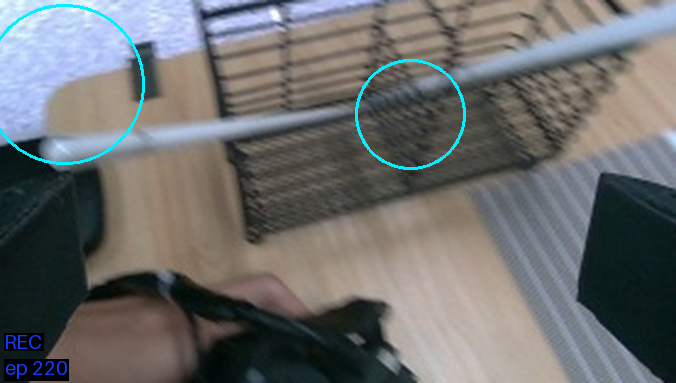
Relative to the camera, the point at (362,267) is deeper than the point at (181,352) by 4.8 inches.
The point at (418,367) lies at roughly 12.0 inches from the camera.
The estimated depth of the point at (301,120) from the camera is 9.2 inches.
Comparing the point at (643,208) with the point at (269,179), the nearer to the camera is the point at (643,208).
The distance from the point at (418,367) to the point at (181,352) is 5.8 inches.
